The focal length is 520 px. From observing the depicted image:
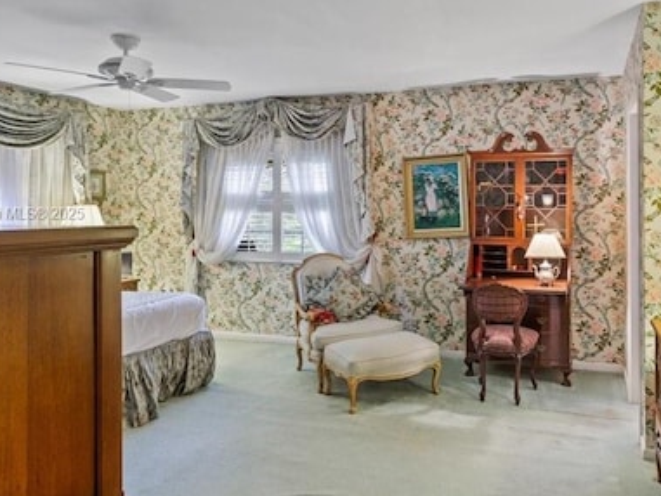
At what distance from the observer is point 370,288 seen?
179 inches

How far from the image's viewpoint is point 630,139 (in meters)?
3.34

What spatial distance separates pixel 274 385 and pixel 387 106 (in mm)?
2649

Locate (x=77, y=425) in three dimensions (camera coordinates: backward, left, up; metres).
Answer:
(-0.88, 0.37, -0.26)

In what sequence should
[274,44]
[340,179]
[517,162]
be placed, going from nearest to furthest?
[274,44], [517,162], [340,179]

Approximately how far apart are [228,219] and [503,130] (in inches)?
116

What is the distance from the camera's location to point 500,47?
3.31 m

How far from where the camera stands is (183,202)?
5.68 m

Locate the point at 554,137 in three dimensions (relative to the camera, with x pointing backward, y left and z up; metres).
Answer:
(-4.11, -1.91, 0.94)

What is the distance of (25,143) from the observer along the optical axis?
4976mm

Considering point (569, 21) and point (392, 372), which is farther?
point (392, 372)

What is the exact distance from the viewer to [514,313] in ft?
11.5

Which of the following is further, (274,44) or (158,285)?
(158,285)

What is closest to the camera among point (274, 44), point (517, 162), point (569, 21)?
point (569, 21)

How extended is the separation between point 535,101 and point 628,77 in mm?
946

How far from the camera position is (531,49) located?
3.30m

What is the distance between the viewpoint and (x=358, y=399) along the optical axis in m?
3.81

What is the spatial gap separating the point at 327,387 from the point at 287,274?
5.54 ft

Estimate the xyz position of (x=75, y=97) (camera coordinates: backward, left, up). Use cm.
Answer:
(-552, 246, 150)

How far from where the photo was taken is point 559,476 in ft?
8.48

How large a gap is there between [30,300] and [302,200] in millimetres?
4431

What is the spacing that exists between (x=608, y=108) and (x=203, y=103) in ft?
13.0

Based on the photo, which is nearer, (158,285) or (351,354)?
(351,354)
